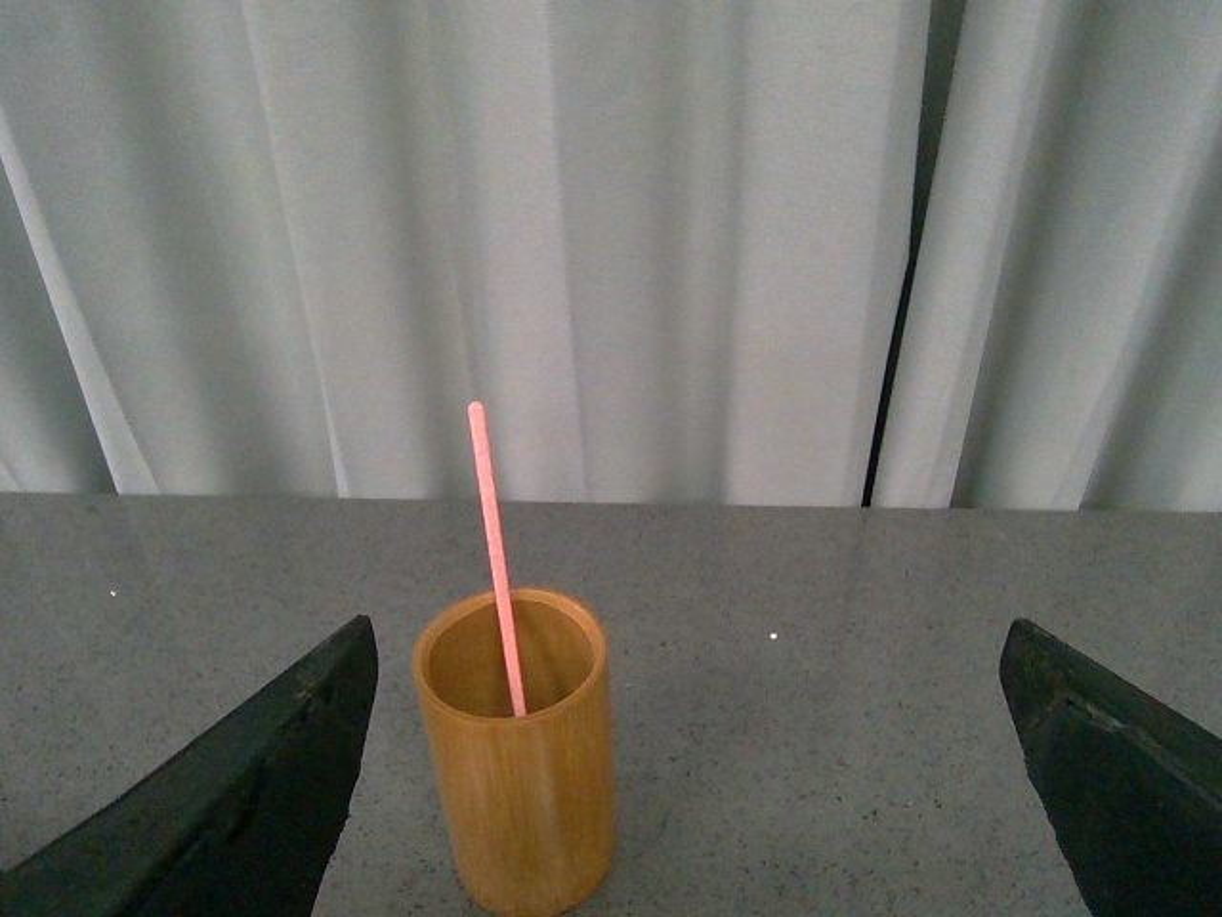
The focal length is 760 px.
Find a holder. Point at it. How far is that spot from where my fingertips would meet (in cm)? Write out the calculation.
Where the fingertips would meet: at (671, 638), depth ≈ 10.0 cm
Holder: at (518, 751), depth ≈ 29.1 cm
Ahead = object depth - fingertip depth = 29.1 - 10.0 = 19.1 cm
Right of the fingertips ≈ -4.4 cm
Down from the fingertips ≈ 8.6 cm
Straight-line distance = √(ahead² + right² + down²) = √(19.1² + (-4.4)² + 8.6²) = 21.4 cm
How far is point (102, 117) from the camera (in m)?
0.526
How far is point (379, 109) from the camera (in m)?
0.515
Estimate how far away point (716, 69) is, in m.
0.507
